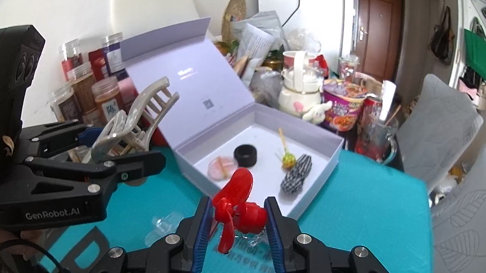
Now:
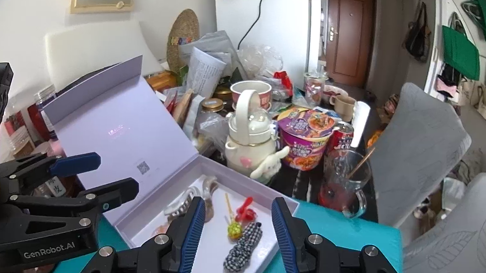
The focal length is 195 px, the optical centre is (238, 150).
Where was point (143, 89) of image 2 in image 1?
[208, 45]
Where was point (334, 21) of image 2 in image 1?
[364, 21]
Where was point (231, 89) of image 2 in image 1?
[284, 54]
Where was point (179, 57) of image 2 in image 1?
[230, 32]
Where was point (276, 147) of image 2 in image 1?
[322, 101]
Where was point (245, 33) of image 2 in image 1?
[286, 20]
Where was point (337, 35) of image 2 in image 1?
[367, 35]
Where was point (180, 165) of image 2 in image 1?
[240, 108]
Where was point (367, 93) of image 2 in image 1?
hidden
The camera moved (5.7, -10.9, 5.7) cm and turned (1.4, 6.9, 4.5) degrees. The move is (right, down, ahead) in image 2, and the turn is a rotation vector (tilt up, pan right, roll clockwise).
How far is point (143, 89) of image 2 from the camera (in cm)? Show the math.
Match in image 1: (208, 45)
Lens distortion: too large to triangulate
Depth by eye: about 35.9 cm
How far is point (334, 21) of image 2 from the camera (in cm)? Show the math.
Match in image 1: (364, 21)
Lens distortion: too large to triangulate
Depth by eye: about 259.9 cm
